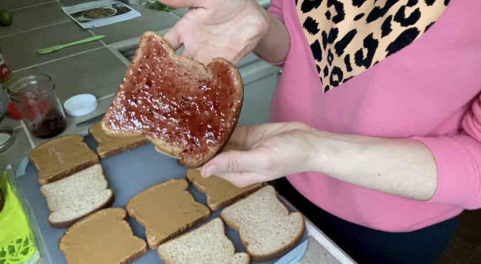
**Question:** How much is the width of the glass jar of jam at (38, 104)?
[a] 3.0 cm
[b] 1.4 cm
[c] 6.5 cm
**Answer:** c

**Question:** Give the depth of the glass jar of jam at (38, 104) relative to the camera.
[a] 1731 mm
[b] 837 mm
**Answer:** b

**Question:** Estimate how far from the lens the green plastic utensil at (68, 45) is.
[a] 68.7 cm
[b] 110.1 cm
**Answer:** b

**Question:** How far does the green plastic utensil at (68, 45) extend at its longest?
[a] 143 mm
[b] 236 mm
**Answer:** a

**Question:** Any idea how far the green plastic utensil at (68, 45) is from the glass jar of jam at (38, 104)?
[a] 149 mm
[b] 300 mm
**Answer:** b

